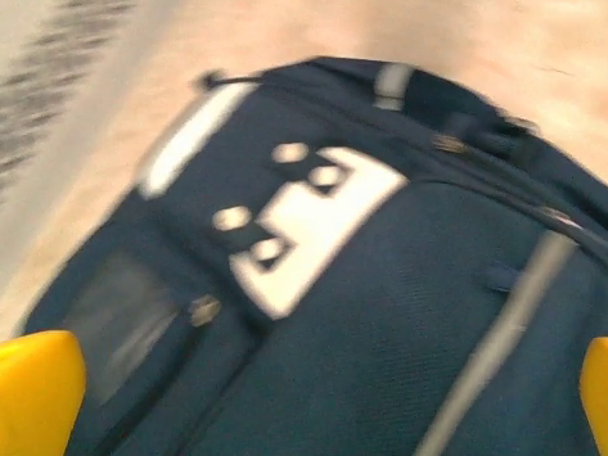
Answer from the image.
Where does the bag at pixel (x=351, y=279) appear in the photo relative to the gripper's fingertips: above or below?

Above.

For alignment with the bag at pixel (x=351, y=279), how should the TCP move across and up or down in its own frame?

1.1 cm to the right, 9.9 cm down.

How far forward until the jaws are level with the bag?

Around 15.5 cm.

